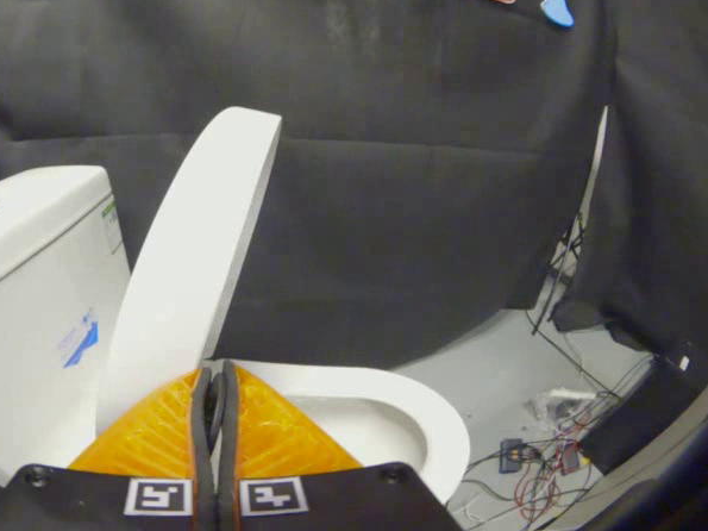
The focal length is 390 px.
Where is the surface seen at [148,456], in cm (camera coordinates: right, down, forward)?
(-4.7, 5.9, 7.9)

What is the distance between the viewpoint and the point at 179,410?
4.09 inches

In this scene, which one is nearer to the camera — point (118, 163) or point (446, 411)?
point (446, 411)

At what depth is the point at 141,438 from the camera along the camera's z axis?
0.280 feet

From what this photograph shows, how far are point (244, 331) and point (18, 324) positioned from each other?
57.8cm

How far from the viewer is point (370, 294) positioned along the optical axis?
85.6 centimetres

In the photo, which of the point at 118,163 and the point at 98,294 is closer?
the point at 98,294

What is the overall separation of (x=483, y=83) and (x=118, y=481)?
850mm

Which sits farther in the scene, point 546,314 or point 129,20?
point 546,314

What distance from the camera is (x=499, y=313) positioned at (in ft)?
4.59

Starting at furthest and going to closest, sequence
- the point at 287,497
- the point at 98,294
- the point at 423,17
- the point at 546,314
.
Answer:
the point at 546,314
the point at 423,17
the point at 98,294
the point at 287,497

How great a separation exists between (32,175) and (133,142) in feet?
0.73

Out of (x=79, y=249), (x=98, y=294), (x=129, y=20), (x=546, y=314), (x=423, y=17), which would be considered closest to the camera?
(x=79, y=249)

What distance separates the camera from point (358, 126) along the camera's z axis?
64.4 cm

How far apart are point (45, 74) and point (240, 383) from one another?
61.9 centimetres

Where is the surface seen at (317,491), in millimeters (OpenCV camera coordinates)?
(-3, 57, 73)

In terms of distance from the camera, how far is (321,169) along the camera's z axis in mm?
661

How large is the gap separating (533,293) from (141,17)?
143.2 centimetres

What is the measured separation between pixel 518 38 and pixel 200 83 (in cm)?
69.2

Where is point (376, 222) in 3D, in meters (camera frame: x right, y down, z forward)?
(0.046, -0.094, 0.759)

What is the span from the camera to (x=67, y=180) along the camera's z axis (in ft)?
1.03

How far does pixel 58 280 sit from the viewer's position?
0.28 m

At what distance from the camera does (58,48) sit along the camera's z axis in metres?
0.38
